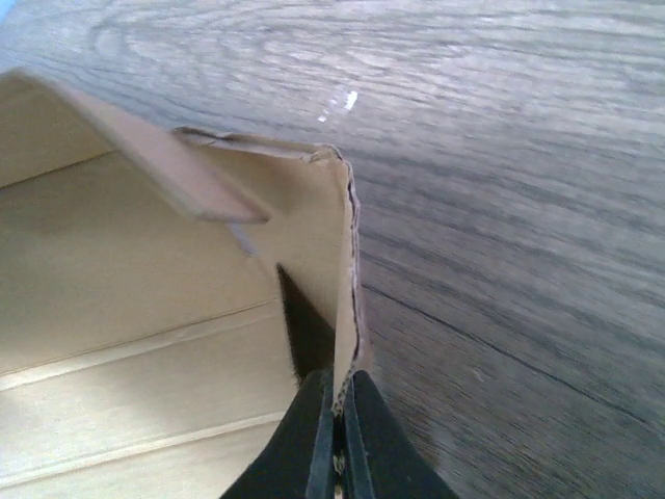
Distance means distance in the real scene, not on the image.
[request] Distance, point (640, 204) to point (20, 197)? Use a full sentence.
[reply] The straight-line distance between point (640, 204) and point (20, 197) is 214 mm.
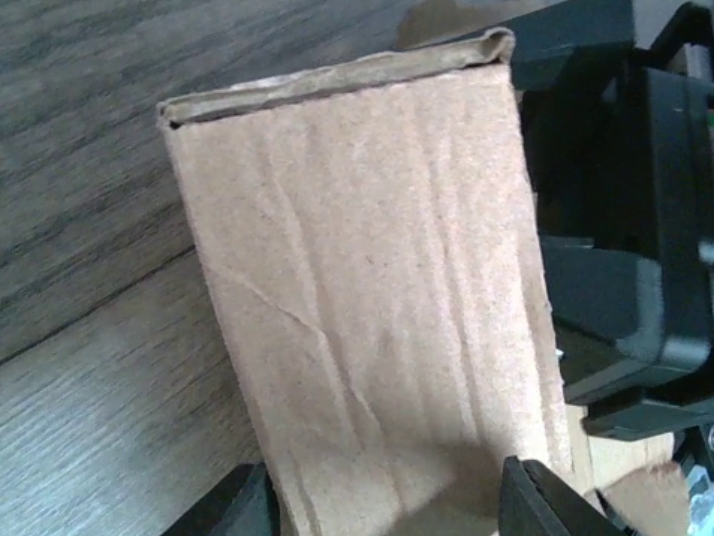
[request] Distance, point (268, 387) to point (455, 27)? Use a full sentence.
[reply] The straight-line distance between point (268, 387) and point (455, 27) is 158 mm.
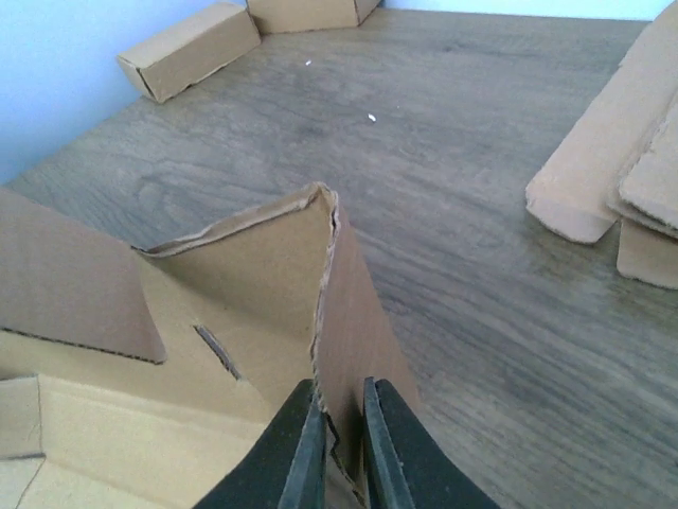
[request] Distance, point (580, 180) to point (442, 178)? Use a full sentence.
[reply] The straight-line distance between point (580, 180) and point (442, 178) is 96 mm.
